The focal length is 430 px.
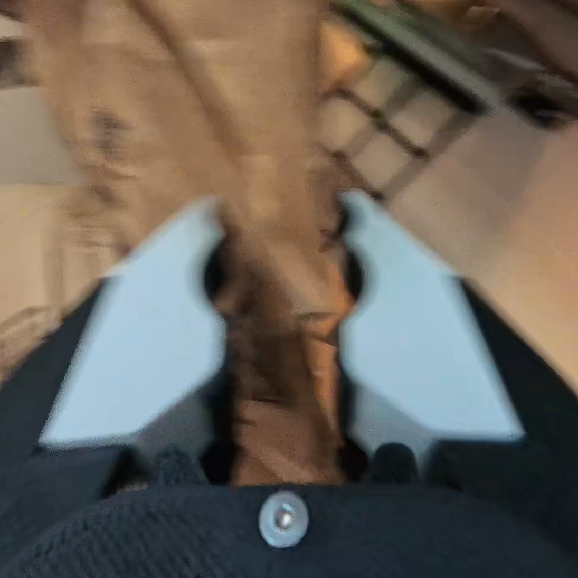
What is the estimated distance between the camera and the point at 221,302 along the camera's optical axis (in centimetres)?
16.4

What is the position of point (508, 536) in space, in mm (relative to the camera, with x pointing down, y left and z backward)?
(27, -25, -54)

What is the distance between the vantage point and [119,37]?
149mm

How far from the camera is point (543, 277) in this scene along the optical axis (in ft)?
7.430

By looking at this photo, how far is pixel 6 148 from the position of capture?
0.742m

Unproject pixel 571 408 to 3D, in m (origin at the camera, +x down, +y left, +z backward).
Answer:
(0.018, -0.044, -0.070)

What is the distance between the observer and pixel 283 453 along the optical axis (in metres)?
0.244

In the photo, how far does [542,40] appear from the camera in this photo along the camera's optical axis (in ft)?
7.782

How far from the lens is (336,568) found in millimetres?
52

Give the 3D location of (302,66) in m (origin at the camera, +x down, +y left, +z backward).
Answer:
(-0.058, -0.004, -0.102)

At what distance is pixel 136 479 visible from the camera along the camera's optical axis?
0.071m

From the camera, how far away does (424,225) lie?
2.670 m
